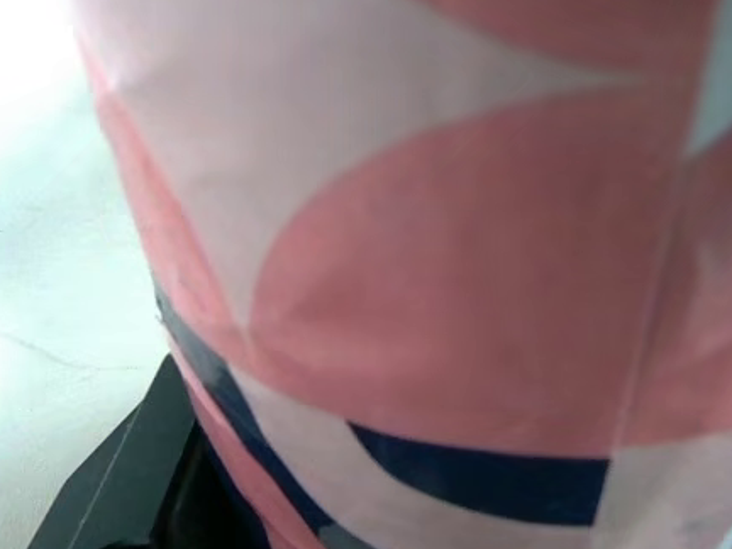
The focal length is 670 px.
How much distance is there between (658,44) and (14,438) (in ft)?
0.36

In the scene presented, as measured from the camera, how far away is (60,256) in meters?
0.14

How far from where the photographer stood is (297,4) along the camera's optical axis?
0.04 m

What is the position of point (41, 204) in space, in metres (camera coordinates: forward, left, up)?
(0.147, 0.068, 0.015)

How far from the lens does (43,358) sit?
11.9 centimetres

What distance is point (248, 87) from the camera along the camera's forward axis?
4.5 centimetres

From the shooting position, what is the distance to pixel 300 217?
48 millimetres

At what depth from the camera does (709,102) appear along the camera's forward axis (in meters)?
0.04

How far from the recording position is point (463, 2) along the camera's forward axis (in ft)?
0.12

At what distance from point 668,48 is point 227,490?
0.187 feet

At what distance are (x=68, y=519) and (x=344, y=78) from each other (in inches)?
1.94

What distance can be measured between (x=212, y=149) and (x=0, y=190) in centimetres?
12.3

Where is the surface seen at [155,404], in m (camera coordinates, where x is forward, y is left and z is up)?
(0.072, 0.022, -0.013)

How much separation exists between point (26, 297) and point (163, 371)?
67 mm

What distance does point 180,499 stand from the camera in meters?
0.07

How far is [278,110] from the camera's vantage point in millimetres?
45

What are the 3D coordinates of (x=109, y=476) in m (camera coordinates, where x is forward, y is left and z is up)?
(0.067, 0.025, -0.020)
